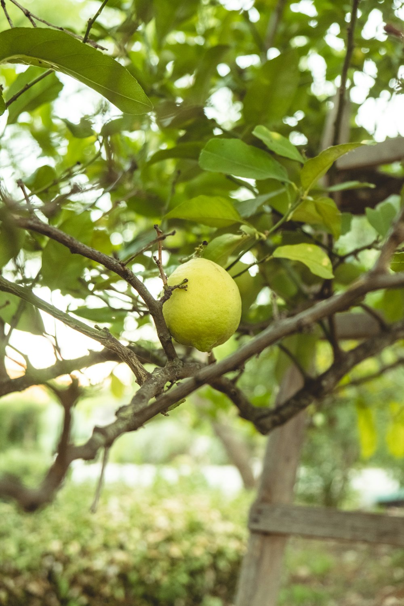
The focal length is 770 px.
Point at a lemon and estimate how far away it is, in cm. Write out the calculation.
Position in the image: (203, 305)
Edge pixels: (203, 259), (203, 351)
Size in the image = 351 − 259 = 92 px
Actual size ≈ 7.5 cm
Depth = focal length × actual size / size in the image = 770 × 7.5 / 92 = 62.8 cm
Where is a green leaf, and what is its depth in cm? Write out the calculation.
Position in the image: (240, 160)
Edge pixels: (201, 151), (286, 173)
Size in the image = √((286 − 201)² + (173 − 151)²) = 88 px
Actual size ≈ 8.0 cm
Depth = focal length × actual size / size in the image = 770 × 8.0 / 88 = 70.0 cm
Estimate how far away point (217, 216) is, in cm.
72.3
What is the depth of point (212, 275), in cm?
63.4
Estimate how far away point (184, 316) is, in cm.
62.3
